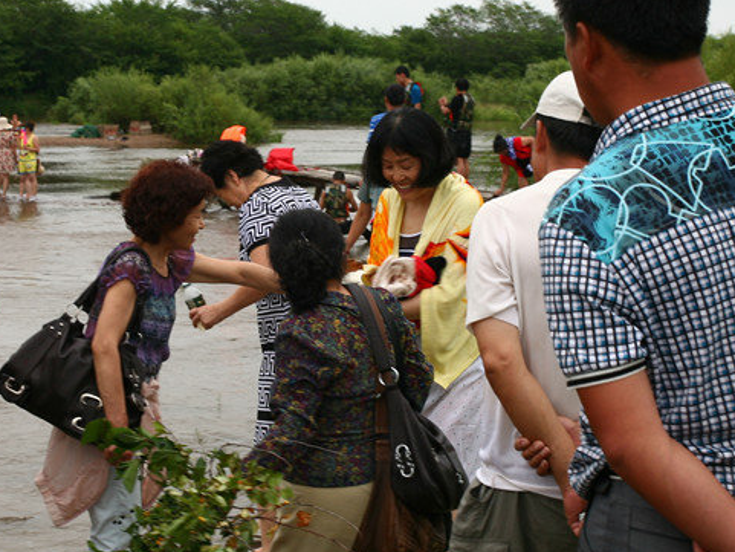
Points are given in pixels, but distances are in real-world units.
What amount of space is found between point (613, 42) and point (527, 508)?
1435 mm

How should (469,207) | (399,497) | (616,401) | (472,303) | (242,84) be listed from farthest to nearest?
(242,84)
(469,207)
(399,497)
(472,303)
(616,401)

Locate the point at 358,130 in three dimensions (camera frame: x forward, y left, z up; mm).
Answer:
(66848, 535, 8014)

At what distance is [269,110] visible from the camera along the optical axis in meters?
75.2

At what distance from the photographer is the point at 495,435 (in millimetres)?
3251

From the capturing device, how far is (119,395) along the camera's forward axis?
4.12m

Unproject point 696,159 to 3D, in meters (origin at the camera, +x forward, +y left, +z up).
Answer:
(2.00, -0.53, 0.19)

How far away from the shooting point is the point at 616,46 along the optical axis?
6.93 feet

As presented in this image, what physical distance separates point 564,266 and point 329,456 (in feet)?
6.31

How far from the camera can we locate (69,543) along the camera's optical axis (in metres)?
6.10

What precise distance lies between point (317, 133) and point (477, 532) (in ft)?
194

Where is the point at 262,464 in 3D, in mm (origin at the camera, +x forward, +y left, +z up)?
(3682, 323, -574)

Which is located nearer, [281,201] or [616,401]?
[616,401]

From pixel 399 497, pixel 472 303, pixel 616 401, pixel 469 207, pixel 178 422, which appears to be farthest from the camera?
pixel 178 422

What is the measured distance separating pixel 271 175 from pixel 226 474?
3.08 metres

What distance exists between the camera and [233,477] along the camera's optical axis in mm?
3730

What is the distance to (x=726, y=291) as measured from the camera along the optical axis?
6.41ft

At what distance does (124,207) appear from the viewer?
439 cm

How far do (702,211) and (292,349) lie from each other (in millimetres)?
1938

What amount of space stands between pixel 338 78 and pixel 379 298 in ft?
247

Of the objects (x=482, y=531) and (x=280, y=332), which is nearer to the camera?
(x=482, y=531)

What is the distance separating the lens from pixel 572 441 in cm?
295

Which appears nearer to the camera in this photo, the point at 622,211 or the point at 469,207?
the point at 622,211
